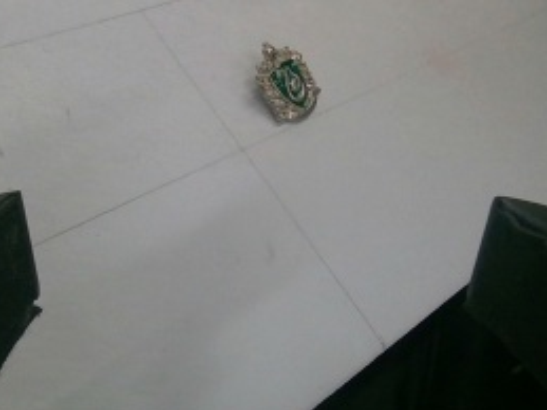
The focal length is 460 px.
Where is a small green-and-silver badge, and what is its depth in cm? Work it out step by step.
Position in the image: (288, 81)
Edge pixels: (264, 42), (303, 117)
Apparent size = sqrt((303 - 264)^2 + (117 - 42)^2) = 85 px
Real size: about 4.0 cm
Distance = focal length * real size / apparent size = 460 * 4.0 / 85 = 21.6 cm
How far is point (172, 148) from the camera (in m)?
0.20
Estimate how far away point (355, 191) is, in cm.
22.1
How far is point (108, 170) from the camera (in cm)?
19.2
